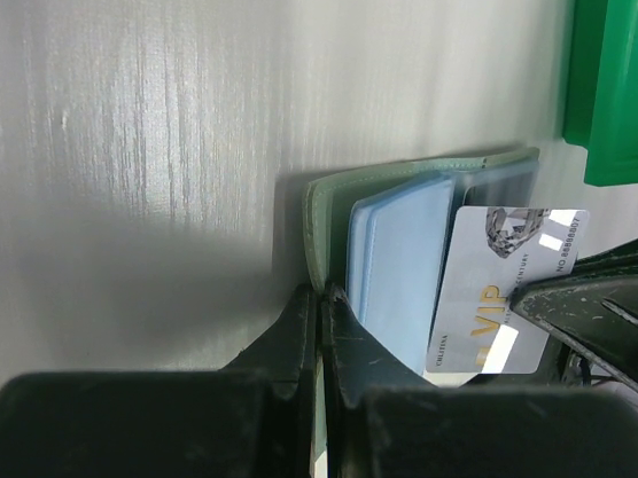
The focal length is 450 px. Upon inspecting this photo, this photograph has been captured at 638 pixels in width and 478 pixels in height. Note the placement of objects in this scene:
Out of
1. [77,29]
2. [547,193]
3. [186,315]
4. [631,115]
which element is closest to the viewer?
[77,29]

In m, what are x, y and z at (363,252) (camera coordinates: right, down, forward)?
(0.013, 0.004, 0.136)

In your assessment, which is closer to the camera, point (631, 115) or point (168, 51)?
point (168, 51)

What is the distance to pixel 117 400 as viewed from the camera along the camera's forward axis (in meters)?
0.03

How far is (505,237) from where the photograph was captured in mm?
180

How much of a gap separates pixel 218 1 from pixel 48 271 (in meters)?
0.07

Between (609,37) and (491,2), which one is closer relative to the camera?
(491,2)

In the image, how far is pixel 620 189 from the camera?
395 millimetres

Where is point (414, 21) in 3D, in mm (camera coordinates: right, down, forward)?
(31, -71, 145)

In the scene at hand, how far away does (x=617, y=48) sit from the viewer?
20.1cm

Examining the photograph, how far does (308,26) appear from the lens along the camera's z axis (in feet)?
0.38

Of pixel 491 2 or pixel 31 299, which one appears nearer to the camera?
pixel 31 299

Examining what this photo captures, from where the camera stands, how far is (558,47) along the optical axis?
0.22 m

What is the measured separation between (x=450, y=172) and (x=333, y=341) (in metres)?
0.10

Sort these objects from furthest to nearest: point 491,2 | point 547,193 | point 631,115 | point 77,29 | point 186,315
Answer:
1. point 547,193
2. point 631,115
3. point 491,2
4. point 186,315
5. point 77,29

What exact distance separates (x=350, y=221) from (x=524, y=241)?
90 millimetres

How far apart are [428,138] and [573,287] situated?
87 mm

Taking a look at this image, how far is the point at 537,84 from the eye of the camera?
22.0 centimetres

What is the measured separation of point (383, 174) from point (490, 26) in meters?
0.08

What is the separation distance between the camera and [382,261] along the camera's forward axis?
144 mm

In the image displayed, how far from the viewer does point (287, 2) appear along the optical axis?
111mm

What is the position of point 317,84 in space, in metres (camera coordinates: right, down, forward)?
(0.000, -0.043, 0.125)

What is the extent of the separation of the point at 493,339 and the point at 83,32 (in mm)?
190
